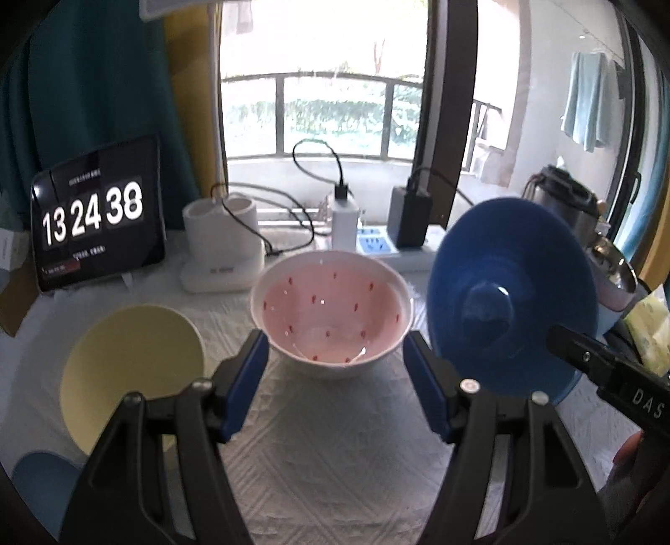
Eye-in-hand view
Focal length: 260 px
<question>Need the closer of the spot at pixel (152, 116) and the spot at pixel (299, 214) to the camera. Reply in plain English.</question>
<answer>The spot at pixel (152, 116) sits closer.</answer>
<question>Locate the tabletop with one point. (Use "none" if it's out of view.)</question>
<answer>(335, 461)</answer>
